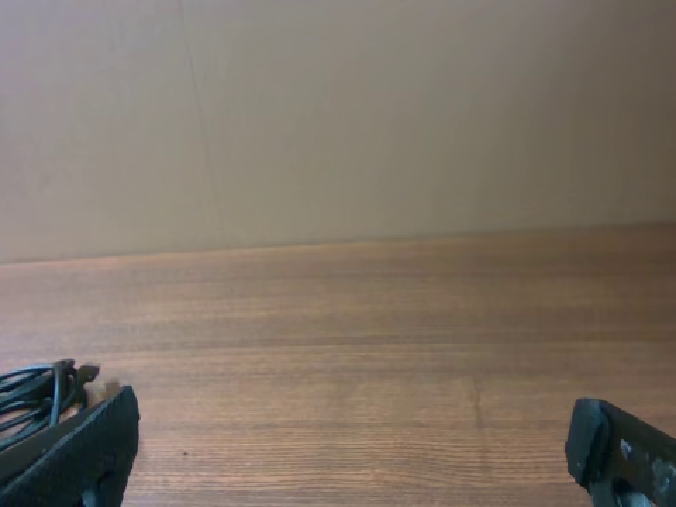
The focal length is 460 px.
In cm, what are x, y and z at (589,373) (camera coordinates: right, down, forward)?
(20.2, 9.7, 35.5)

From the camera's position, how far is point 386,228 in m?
0.629

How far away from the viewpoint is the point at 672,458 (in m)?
0.066

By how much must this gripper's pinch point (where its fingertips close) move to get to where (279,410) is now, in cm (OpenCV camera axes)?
(-4.9, 8.7, 26.2)

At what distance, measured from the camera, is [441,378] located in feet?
1.211

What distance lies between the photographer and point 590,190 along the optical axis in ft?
1.918

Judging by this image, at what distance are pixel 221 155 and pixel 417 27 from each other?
0.289 meters

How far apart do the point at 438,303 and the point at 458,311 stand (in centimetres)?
2.5

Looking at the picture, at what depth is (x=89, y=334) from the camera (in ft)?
1.598

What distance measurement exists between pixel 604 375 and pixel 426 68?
0.383 m

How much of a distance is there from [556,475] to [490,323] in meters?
0.168

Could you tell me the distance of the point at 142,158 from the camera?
0.613 metres

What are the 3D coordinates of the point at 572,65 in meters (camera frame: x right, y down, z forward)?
(0.278, -0.222, 0.522)

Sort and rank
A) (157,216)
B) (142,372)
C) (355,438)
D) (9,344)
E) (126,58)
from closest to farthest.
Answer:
1. (355,438)
2. (142,372)
3. (9,344)
4. (126,58)
5. (157,216)

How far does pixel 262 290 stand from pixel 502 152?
1.132ft

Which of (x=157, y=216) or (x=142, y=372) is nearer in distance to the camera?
(x=142, y=372)

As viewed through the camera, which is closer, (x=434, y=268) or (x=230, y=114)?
(x=434, y=268)

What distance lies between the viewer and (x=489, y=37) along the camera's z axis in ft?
1.694

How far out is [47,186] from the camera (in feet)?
2.107

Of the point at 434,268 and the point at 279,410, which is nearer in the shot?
the point at 279,410

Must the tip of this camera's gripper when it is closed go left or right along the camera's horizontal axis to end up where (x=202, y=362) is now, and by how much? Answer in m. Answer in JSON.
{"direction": "left", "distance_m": 0.128}

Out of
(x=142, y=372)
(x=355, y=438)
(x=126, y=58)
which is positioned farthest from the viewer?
(x=126, y=58)

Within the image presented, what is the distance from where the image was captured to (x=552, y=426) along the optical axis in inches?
12.31

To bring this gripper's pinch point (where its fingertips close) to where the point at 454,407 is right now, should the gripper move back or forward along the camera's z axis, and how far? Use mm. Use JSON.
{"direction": "forward", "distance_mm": 245}

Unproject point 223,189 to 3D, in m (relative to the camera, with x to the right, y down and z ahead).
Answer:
(-0.153, -0.086, 0.622)

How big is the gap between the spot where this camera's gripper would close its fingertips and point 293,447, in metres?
0.253

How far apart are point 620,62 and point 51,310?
28.54 inches
